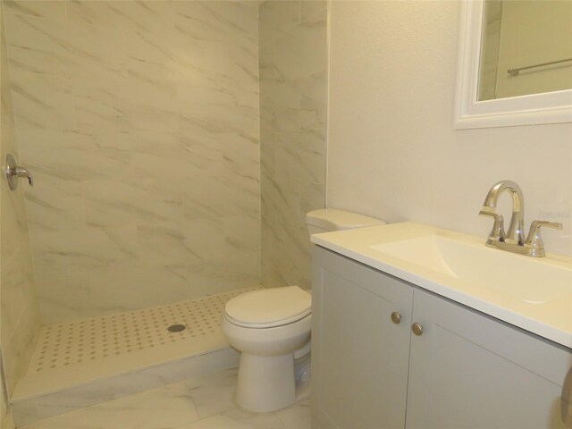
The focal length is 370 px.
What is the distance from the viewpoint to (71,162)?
7.09ft

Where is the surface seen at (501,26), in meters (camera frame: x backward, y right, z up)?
(-1.17, 0.69, 0.60)

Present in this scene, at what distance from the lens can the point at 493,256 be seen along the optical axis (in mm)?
1101

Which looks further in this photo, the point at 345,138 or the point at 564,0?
the point at 345,138

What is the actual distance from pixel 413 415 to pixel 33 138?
228 centimetres

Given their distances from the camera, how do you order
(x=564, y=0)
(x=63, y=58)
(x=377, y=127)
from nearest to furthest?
1. (x=564, y=0)
2. (x=377, y=127)
3. (x=63, y=58)

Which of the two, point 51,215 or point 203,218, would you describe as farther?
point 203,218

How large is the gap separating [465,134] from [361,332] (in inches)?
30.2

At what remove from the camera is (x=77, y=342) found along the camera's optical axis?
6.74 ft

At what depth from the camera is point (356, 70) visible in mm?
1723

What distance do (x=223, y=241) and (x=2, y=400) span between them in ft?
4.94

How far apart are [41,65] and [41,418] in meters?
1.79

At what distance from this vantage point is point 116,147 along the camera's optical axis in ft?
7.41

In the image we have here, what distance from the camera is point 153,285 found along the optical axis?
2.50 meters

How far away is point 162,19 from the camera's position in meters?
2.26

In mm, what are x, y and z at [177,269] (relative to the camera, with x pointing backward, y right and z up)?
(-2564, -760, -385)

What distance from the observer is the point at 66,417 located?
5.38ft

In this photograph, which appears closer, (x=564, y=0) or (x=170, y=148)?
(x=564, y=0)

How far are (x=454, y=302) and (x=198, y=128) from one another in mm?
2051

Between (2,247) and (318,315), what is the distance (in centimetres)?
139

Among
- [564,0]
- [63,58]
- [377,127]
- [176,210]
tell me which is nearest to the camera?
[564,0]

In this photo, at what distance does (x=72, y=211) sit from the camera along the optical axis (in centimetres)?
221

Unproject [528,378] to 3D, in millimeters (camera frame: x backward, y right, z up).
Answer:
(-700, 463, -313)
